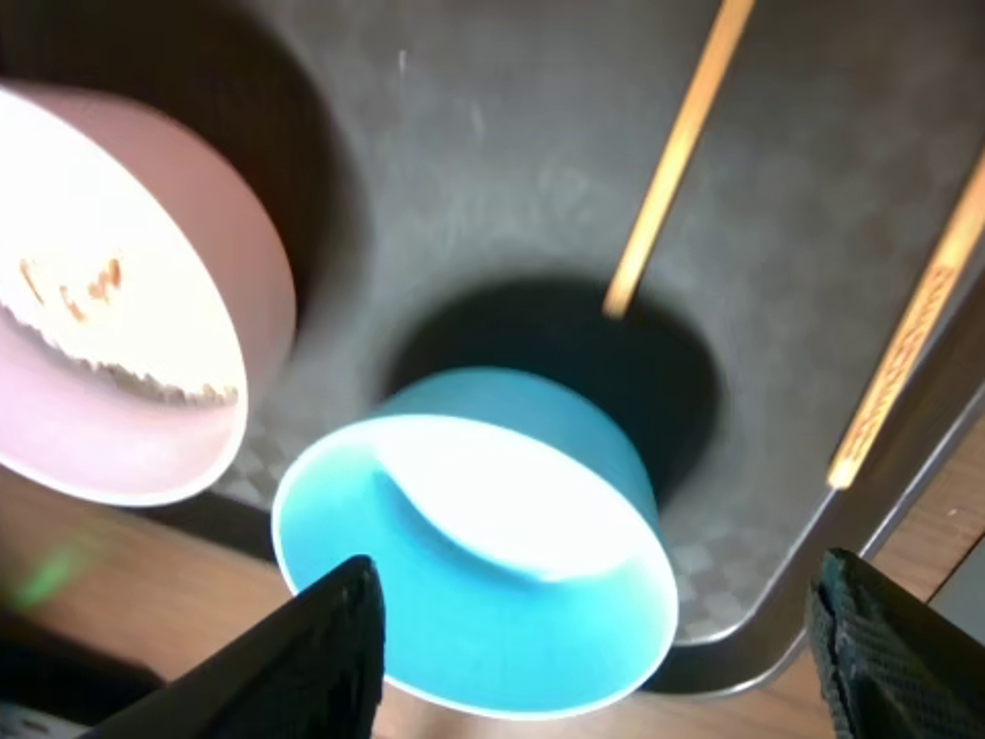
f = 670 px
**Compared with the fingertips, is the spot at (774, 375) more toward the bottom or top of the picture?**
The spot at (774, 375) is nearer the top of the picture than the fingertips.

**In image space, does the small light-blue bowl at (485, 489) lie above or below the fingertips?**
In the 2D image, the small light-blue bowl at (485, 489) is above the fingertips.

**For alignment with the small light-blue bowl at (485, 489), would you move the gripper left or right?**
It's left for the small light-blue bowl.

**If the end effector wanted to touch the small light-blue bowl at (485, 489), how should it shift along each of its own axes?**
It's 0.035 m to the left, 0.062 m down and 0.118 m forward.

